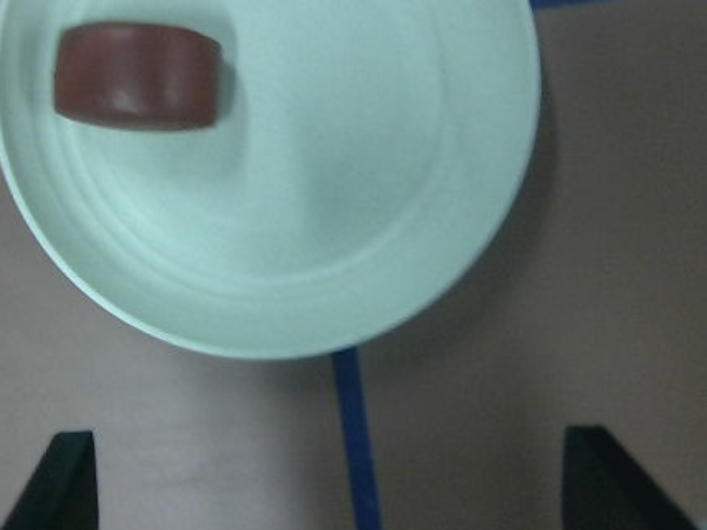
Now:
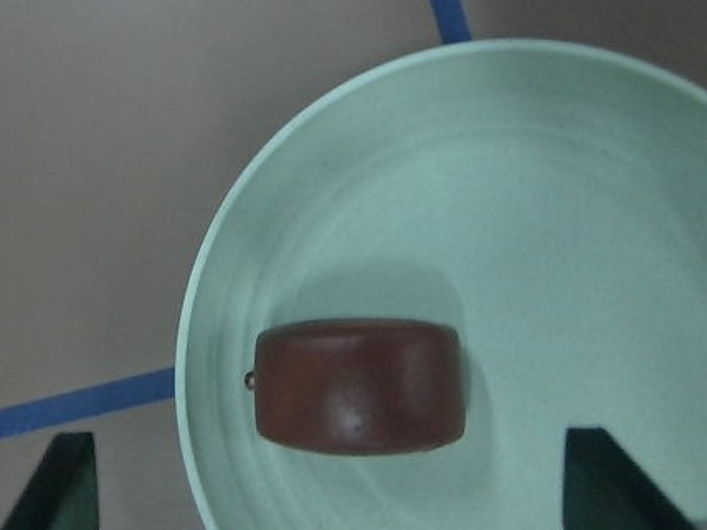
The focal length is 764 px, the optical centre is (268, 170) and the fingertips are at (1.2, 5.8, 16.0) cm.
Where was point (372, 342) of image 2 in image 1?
[143, 34]
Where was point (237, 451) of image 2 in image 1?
[42, 129]
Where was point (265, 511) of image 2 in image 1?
[60, 177]
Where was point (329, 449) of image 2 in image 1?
[105, 120]
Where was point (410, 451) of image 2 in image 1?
[168, 128]
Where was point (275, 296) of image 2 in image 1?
[84, 9]
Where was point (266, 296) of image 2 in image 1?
[78, 9]
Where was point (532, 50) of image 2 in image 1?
out of view
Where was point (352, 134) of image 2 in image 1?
out of view
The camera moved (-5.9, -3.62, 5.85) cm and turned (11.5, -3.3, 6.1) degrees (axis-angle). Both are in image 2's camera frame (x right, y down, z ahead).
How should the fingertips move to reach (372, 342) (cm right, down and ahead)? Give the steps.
In image 1: (143, 34)
Lens distortion: small
With the camera's turn undone = (143, 34) rotated by (-11.5, 3.3, -6.1) degrees = (184, 200)
Disparity in x = 184 - 372 = -188 px
Pixels from centre = 184 - 268 = -84 px
Depth = (focal length × move right - pixels from centre × move ahead) / disparity = (764 × (-5.9) - (-84) × 5.85) / (-188) = (-4507.6 - (-491.4)) / (-188) = -4016.2 / (-188) = 21.4 cm
Right of the camera = (x - centre x) × depth / focal length = (372 - 268) × 21.4 / 764 = 2.9 cm
Down from the camera = (y - centre y) × depth / focal length = (342 - 170) × 21.4 / 764 = 4.8 cm
From the fingertips = (right, down, depth) - fingertips = (2.9, 4.8, 21.4) - (1.2, 5.8, 16.0) = (1.7, -1.0, 5.4) cm
Between the fingers? no
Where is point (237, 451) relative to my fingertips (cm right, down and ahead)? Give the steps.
In image 1: (42, 129)
Lens distortion: small
With the camera's turn undone = (42, 129) rotated by (-11.5, 3.3, -6.1) degrees = (92, 304)
Disparity in y = 304 - 451 = -147 px
Pixels from centre = 304 - 170 = 134 px
Depth = (focal length × move down - pixels from centre × move ahead) / disparity = (764 × (-3.62) - 134 × 5.85) / (-147) = (-2765.68 - 783.9) / (-147) = -3549.58 / (-147) = 24.1 cm
Right of the camera = (x - centre x) × depth / focal length = (237 - 268) × 24.1 / 764 = -1.0 cm
Down from the camera = (y - centre y) × depth / focal length = (451 - 170) × 24.1 / 764 = 8.9 cm
From the fingertips = (right, down, depth) - fingertips = (-1.0, 8.9, 24.1) - (1.2, 5.8, 16.0) = (-2.2, 3.1, 8.1) cm
Between the fingers? no
